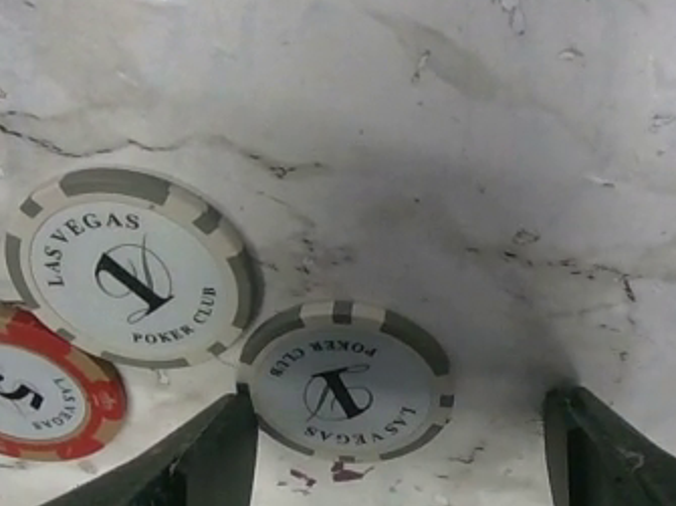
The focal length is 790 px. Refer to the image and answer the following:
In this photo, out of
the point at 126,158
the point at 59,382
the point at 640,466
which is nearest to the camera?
the point at 640,466

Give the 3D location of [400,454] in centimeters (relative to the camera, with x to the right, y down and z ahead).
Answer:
(1.3, 4.1, 15.9)

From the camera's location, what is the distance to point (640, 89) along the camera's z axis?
0.107 metres

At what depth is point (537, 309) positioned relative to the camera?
132mm

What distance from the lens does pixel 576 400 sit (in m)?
0.129

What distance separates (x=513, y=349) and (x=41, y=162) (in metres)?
0.083

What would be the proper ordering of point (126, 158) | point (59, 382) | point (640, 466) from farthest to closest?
point (59, 382) → point (126, 158) → point (640, 466)

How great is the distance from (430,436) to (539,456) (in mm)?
23

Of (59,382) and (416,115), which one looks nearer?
(416,115)

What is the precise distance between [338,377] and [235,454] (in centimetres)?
2.8

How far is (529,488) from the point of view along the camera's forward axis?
16.2 centimetres

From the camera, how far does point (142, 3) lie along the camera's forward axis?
0.110m

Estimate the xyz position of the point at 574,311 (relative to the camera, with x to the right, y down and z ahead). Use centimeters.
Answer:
(4.0, 1.0, 13.1)

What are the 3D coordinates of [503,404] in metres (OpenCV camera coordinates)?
(0.032, 0.029, 0.147)

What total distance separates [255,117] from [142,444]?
3.19 inches

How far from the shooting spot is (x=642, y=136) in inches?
4.36

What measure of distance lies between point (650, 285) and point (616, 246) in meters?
0.010

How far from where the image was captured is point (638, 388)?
14.0 centimetres

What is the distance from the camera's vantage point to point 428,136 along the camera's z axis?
115mm

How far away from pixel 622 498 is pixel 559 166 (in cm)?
5.1

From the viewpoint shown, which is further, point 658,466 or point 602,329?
point 602,329

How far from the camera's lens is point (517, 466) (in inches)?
6.20

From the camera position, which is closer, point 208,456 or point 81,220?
point 208,456
